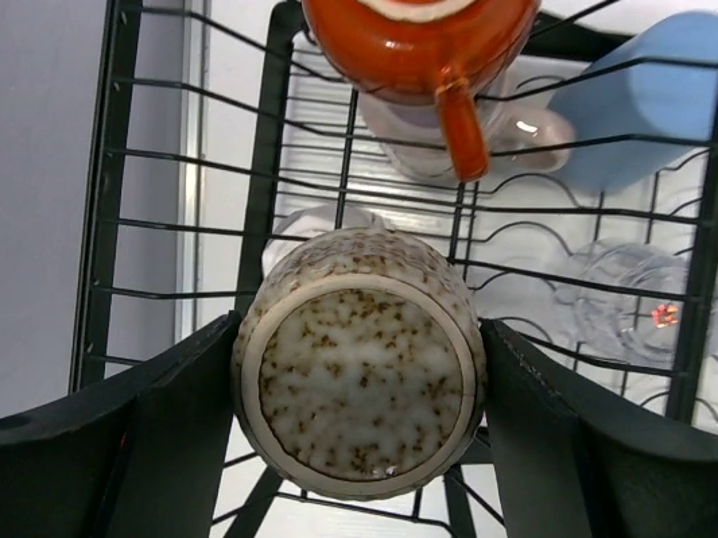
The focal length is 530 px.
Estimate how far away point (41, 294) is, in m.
0.31
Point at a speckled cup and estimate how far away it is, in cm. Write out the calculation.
Position in the image: (360, 363)
Endpoints: (359, 228), (359, 499)
Apparent span = 499 - 228 = 271 px
Physical span ~ 7.0 cm
Depth = focal length * physical span / apparent span = 530 * 7.0 / 271 = 13.7 cm
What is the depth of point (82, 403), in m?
0.08
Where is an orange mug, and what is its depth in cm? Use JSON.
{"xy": [419, 19], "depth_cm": 15.6}
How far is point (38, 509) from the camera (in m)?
0.06
